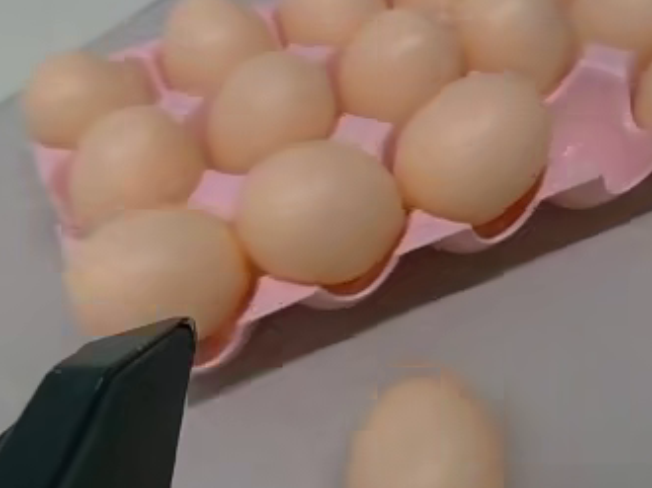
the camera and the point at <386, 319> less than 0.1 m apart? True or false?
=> false
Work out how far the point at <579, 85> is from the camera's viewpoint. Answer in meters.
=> 0.256 m
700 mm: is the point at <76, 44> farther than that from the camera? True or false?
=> false
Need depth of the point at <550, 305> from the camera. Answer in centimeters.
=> 22.6 cm
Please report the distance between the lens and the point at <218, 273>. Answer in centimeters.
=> 20.3 cm
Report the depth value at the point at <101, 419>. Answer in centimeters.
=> 7.2 cm
